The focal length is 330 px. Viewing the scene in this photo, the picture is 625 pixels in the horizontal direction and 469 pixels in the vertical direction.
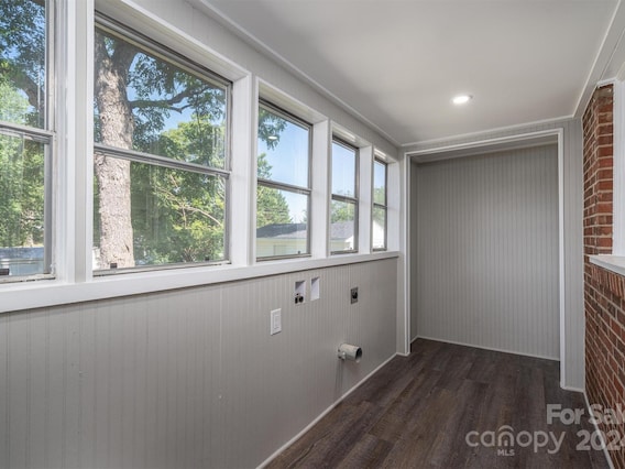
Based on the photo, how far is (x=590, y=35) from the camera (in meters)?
1.81

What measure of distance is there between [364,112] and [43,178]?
2.46 meters

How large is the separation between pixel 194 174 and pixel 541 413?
3.08 m

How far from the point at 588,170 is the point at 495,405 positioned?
2060 mm

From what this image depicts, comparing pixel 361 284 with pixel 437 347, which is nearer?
pixel 361 284

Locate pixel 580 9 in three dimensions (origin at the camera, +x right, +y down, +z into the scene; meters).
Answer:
(1.28, -1.08, 1.60)

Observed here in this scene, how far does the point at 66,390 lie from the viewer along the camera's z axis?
1.15 m

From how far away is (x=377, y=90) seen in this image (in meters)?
2.53

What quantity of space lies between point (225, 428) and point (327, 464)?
0.72m

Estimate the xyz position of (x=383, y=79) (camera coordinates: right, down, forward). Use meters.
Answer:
(0.50, -1.09, 2.34)

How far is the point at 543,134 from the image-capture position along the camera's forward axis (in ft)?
10.4

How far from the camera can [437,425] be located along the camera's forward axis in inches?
96.1

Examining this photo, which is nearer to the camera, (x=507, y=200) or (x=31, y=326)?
(x=31, y=326)

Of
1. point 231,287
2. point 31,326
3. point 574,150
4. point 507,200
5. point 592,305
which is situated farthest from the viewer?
point 507,200

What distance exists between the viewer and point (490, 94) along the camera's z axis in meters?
2.56

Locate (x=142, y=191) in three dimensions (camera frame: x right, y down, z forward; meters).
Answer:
(-0.77, -0.20, 1.49)

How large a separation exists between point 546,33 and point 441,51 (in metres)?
0.52

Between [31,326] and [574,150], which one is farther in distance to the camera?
[574,150]

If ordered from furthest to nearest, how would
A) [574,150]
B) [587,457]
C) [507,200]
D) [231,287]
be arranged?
[507,200]
[574,150]
[587,457]
[231,287]

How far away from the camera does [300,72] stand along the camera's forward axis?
2.22 m

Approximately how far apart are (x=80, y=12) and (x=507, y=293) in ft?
14.6

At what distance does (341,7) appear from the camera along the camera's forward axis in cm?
160

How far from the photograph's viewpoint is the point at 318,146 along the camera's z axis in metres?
2.64
